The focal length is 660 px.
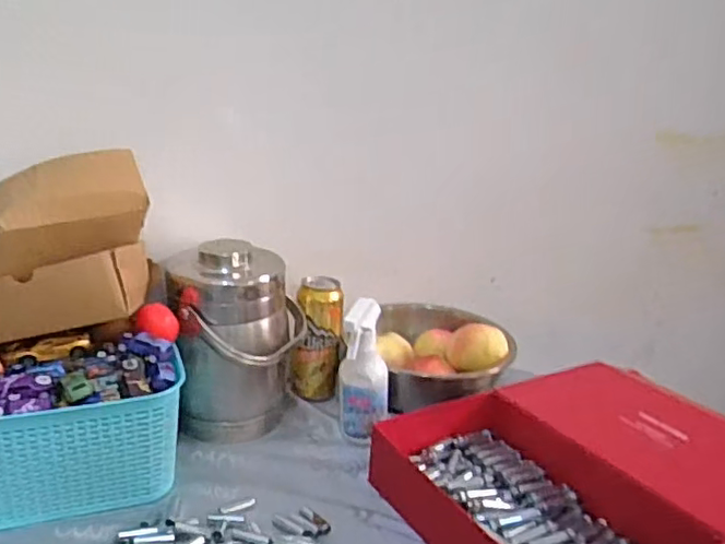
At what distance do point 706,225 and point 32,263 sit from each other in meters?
1.23

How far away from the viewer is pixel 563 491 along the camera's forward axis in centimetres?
73.5

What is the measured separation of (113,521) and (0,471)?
0.13 m

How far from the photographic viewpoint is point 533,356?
177.2cm

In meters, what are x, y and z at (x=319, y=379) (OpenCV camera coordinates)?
(-0.062, 0.151, 0.926)

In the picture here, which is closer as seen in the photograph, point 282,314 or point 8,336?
point 8,336

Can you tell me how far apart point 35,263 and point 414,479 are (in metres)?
0.45

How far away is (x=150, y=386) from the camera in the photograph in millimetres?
669

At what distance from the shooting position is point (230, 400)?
828 millimetres

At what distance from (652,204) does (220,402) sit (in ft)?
3.44

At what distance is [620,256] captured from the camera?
5.042 feet

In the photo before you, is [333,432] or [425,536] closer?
[425,536]

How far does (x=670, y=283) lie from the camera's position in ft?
4.72

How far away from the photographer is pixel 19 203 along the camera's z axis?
62.1 cm

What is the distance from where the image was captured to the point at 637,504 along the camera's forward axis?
0.69m

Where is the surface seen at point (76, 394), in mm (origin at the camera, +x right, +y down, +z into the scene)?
(-283, 122, 628)

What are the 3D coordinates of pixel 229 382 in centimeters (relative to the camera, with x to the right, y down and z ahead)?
(-16.7, 14.0, 81.9)

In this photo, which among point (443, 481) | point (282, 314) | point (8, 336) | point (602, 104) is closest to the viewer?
point (8, 336)

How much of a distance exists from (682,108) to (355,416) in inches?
38.79

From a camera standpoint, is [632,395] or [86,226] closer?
[86,226]

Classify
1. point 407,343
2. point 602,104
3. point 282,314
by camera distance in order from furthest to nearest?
point 602,104, point 407,343, point 282,314

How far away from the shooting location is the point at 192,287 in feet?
2.55

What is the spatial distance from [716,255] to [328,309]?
2.917 ft
